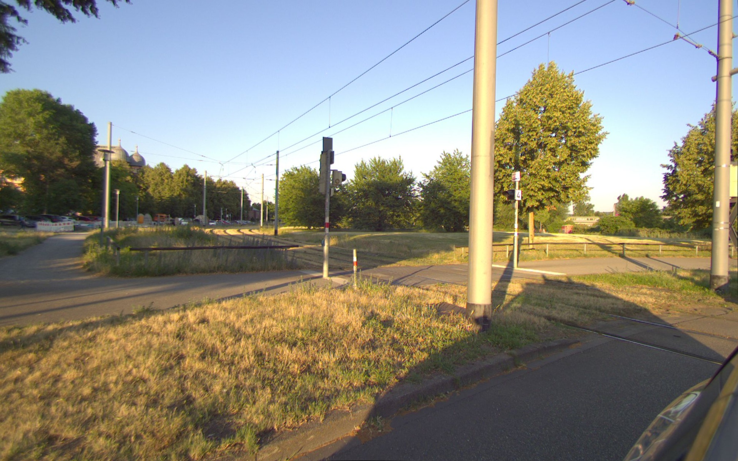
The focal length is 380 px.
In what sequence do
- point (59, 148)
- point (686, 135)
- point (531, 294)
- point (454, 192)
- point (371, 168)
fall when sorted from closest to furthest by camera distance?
point (531, 294) < point (686, 135) < point (454, 192) < point (371, 168) < point (59, 148)

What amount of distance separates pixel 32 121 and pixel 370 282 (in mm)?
82344

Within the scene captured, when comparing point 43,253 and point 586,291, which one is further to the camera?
point 43,253

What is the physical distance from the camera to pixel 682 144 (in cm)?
2437

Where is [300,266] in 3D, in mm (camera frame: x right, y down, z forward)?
(-2093, 1291, 12588)

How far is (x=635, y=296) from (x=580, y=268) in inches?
232

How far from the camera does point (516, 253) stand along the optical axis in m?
18.4

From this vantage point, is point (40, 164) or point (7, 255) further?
point (40, 164)

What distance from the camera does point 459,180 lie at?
45442mm

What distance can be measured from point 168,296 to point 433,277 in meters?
7.12

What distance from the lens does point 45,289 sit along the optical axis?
760 cm

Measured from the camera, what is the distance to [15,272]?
31.1 feet

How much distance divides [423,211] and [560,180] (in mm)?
28864

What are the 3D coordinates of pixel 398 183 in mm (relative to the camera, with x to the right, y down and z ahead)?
(4714, -5559, 51543)

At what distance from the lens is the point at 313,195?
48556 millimetres

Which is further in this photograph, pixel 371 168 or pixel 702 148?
pixel 371 168

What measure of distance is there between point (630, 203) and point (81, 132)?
110m

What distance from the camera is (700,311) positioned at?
284 inches

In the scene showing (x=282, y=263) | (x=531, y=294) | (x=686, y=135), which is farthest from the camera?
(x=686, y=135)

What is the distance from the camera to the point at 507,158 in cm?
1928

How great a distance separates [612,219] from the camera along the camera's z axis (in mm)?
71538

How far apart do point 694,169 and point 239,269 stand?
26.1 metres

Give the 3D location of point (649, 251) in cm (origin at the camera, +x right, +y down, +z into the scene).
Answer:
(1571, 132, 2102)
